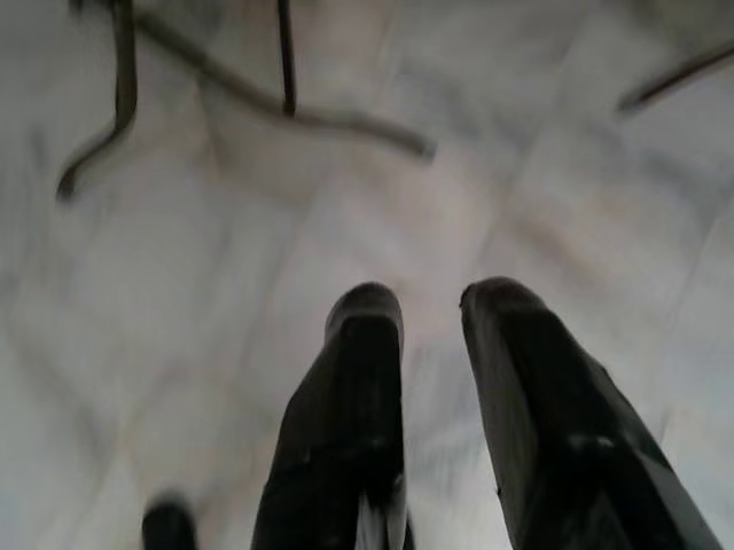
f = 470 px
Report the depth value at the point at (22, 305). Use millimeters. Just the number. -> 794
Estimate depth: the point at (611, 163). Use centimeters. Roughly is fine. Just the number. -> 77
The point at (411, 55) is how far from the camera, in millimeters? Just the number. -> 845
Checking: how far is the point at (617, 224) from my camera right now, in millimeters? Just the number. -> 730
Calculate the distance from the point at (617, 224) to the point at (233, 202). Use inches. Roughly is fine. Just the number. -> 25
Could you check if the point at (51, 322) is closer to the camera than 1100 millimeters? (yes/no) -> Yes.
